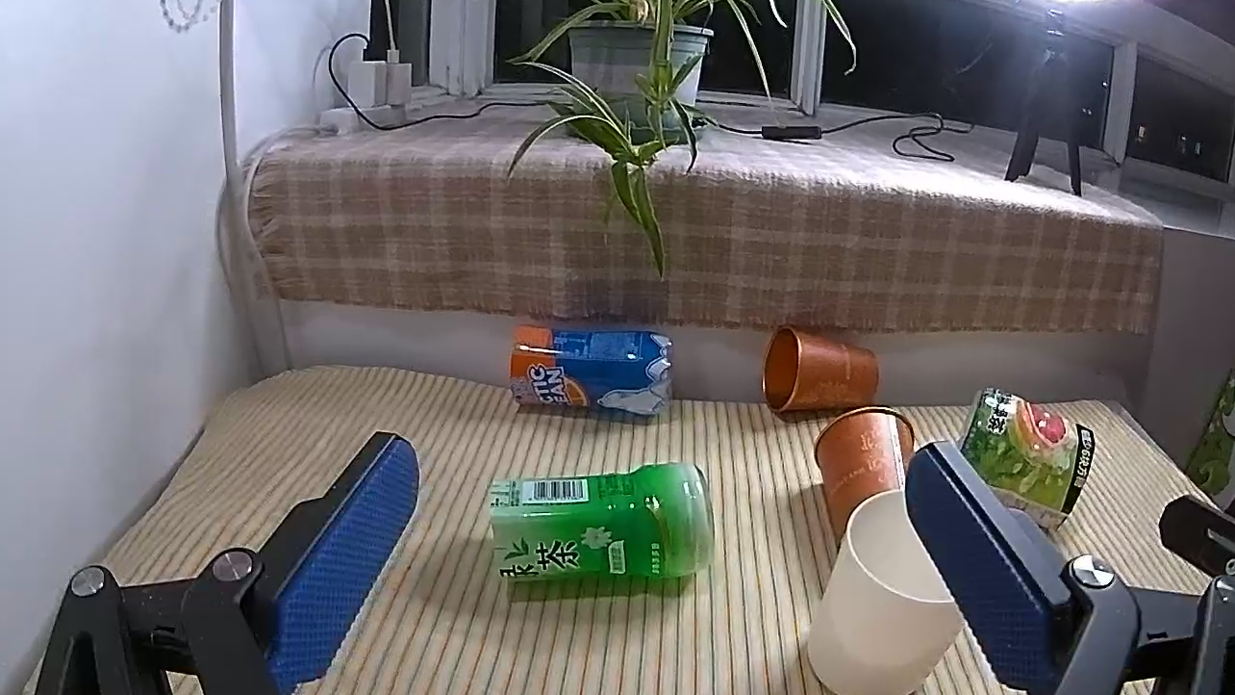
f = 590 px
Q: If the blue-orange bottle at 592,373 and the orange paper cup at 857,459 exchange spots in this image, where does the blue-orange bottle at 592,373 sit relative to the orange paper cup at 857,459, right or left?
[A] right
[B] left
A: A
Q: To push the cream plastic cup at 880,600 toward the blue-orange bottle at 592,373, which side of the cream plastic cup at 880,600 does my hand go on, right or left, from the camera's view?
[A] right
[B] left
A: A
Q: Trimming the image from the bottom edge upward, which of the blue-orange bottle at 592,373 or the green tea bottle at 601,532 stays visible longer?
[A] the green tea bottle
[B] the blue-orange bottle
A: B
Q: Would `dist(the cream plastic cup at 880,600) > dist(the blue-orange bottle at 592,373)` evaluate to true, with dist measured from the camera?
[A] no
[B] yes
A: A
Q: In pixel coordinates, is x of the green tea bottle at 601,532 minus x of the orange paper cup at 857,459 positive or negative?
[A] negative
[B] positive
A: A
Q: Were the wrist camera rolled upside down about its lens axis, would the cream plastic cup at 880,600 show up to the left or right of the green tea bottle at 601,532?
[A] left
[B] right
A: A
